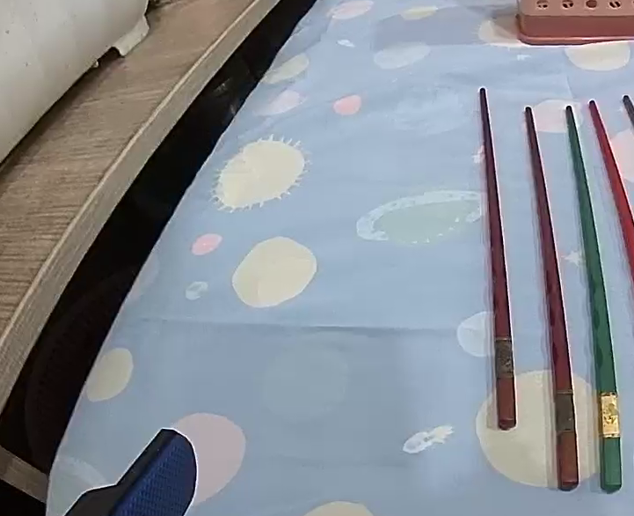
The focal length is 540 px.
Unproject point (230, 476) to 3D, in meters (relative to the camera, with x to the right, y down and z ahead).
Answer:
(-0.040, 0.094, 0.220)

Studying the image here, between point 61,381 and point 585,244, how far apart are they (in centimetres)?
58.4

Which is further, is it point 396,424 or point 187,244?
point 187,244

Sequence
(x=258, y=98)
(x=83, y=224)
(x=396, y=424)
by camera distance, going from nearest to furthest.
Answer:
1. (x=396, y=424)
2. (x=83, y=224)
3. (x=258, y=98)

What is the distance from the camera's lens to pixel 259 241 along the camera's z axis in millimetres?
313

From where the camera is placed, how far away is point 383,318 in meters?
0.250

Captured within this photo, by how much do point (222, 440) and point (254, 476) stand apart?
0.025 metres

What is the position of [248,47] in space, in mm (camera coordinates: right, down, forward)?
(-71, -199, 488)

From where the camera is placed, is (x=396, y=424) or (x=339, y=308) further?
(x=339, y=308)

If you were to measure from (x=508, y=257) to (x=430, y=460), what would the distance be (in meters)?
0.108

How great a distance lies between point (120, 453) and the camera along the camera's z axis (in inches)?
9.65

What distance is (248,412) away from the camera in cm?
23.9

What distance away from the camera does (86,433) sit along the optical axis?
0.260 meters

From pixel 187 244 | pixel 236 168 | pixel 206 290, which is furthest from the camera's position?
pixel 236 168

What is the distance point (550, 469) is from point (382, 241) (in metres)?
0.146

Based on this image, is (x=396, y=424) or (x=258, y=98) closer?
(x=396, y=424)

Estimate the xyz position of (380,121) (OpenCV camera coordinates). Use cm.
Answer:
(4.1, -9.2, 35.5)

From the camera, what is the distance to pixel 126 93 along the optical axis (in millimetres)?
373

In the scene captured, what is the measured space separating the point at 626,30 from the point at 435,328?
0.294 meters

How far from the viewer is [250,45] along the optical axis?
0.491m

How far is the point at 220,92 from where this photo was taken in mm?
457

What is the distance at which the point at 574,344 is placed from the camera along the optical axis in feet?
0.682

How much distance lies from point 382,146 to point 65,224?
0.196m
